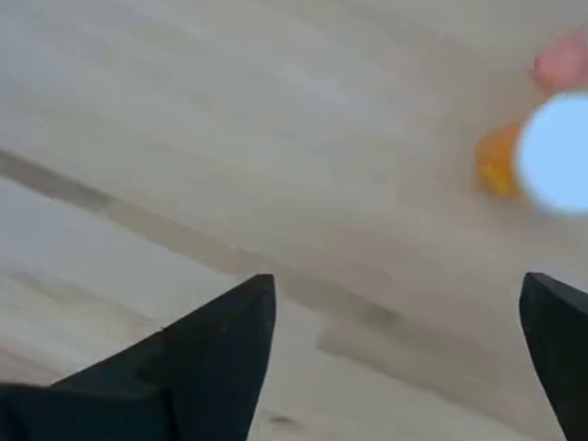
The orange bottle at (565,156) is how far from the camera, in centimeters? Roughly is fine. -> approximately 17 centimeters
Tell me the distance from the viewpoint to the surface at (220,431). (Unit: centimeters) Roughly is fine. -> approximately 8 centimeters
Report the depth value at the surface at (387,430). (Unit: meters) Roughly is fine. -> approximately 0.29 meters
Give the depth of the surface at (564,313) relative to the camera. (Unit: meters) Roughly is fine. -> approximately 0.08 meters
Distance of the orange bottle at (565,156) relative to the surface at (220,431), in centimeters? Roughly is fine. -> approximately 16 centimeters
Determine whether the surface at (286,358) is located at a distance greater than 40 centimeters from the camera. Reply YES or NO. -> NO
